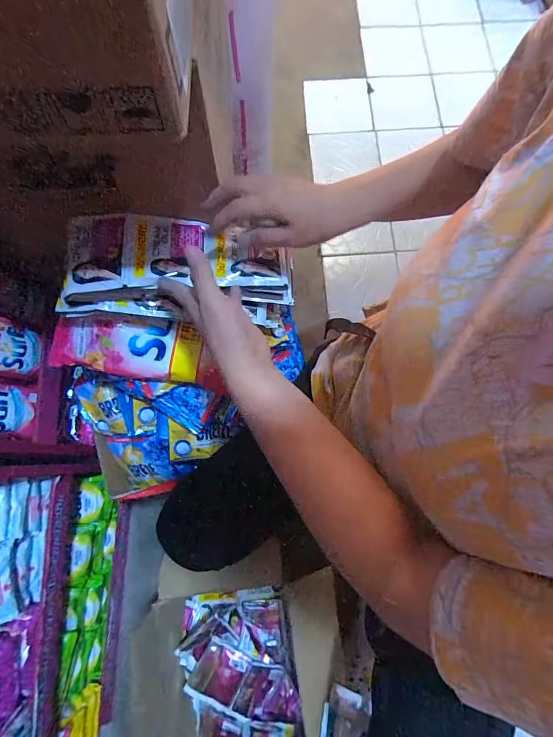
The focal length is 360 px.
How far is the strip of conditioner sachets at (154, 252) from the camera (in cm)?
44.5
